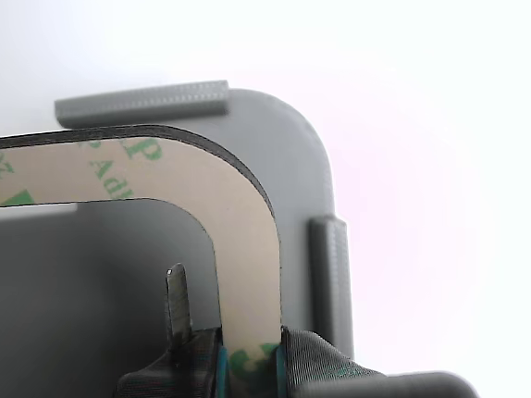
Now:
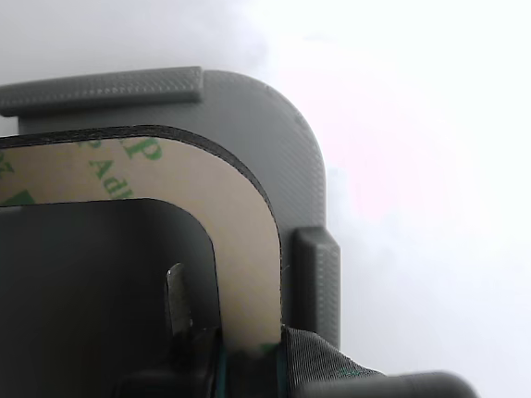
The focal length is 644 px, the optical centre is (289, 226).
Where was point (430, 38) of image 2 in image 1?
[419, 63]
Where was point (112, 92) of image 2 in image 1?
[155, 102]
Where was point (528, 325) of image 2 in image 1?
[527, 314]
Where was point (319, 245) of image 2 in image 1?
[329, 222]
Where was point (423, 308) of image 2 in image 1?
[429, 302]
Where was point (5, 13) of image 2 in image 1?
[49, 53]
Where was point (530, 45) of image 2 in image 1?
[508, 63]
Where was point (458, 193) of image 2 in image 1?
[453, 197]
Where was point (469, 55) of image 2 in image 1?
[454, 76]
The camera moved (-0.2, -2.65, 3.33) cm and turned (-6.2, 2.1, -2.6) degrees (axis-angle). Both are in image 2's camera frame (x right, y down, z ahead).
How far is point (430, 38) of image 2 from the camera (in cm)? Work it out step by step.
Same point in image 1: (419, 63)
Lens distortion: too large to triangulate
Estimated depth ≈ 22.5 cm
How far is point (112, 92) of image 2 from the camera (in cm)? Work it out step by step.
Same point in image 1: (155, 102)
Lens distortion: too large to triangulate
Estimated depth ≈ 14.5 cm
